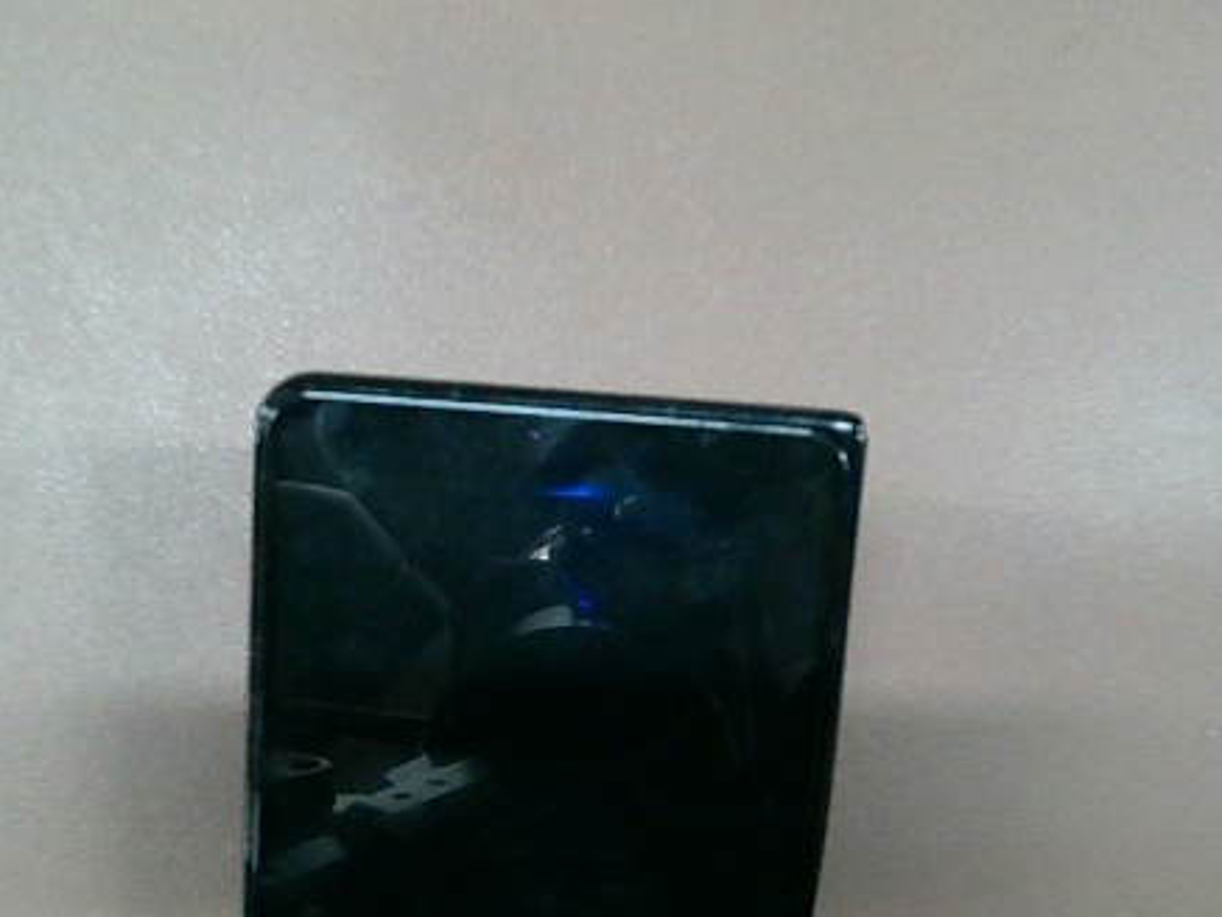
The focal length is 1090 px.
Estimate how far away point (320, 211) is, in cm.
16.1
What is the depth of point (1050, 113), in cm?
17.8
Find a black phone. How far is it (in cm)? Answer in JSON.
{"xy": [552, 630], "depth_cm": 12.9}
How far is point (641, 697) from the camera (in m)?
0.129
